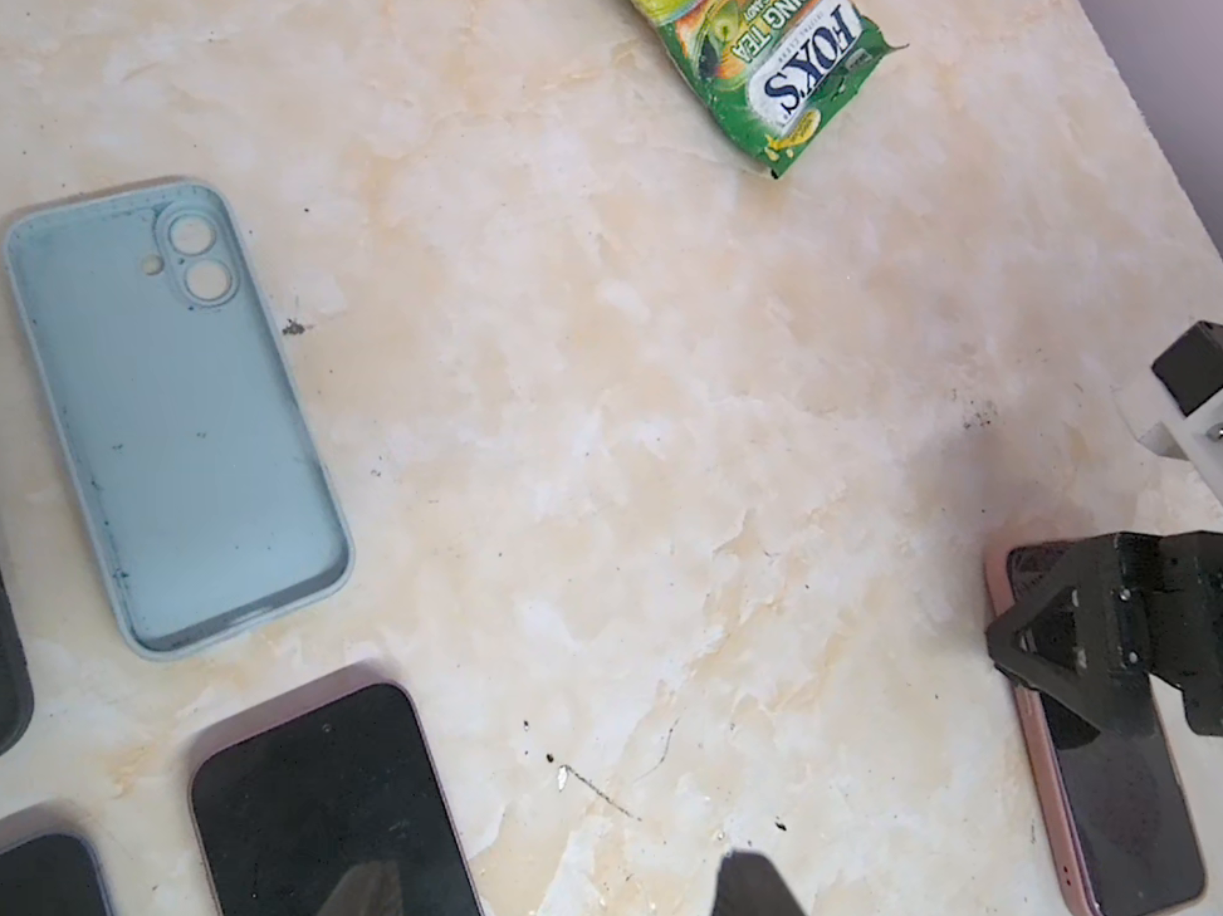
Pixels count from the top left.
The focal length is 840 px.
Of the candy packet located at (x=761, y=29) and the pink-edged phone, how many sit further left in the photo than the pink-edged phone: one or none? one
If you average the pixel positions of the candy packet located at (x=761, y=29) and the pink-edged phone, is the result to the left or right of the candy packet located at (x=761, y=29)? right
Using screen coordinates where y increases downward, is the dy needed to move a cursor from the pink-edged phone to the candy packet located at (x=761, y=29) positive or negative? negative
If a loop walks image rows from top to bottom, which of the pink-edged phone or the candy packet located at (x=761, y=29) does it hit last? the pink-edged phone
